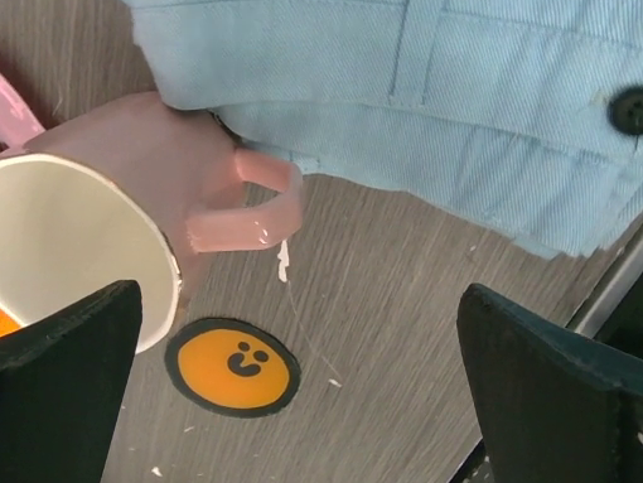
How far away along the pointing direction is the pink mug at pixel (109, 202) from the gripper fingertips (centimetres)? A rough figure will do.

3 centimetres

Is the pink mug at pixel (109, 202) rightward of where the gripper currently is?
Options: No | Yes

No

